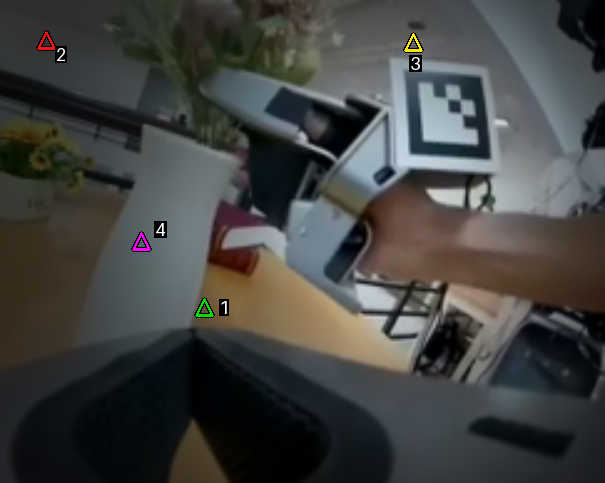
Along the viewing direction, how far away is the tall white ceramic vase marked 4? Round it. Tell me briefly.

19 cm or so.

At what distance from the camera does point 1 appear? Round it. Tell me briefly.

Looks like 45 cm.

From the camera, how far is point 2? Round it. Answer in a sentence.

The camera is 332 cm from point 2.

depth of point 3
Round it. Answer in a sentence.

It's about 399 cm away.

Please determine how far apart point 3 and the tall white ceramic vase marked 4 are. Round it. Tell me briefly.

Straight line: 497 cm.

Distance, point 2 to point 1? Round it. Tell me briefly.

~598 cm

